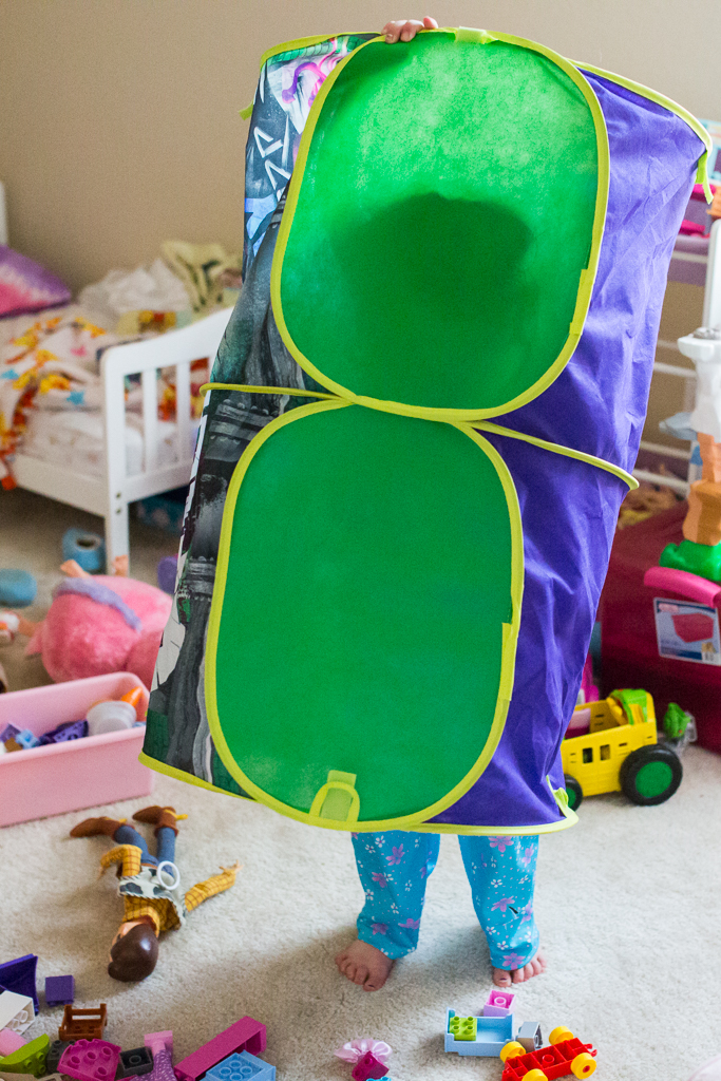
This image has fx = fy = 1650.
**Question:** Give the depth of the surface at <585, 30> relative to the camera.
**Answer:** The depth is 293.9 cm.

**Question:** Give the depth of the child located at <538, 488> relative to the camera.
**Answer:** The depth is 168.0 cm.

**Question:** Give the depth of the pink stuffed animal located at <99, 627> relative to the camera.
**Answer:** The depth is 262.6 cm.

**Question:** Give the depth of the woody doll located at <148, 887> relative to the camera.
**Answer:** The depth is 210.0 cm.

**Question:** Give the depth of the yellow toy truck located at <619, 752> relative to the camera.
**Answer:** The depth is 239.7 cm.

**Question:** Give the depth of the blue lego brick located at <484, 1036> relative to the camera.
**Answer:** The depth is 193.0 cm.

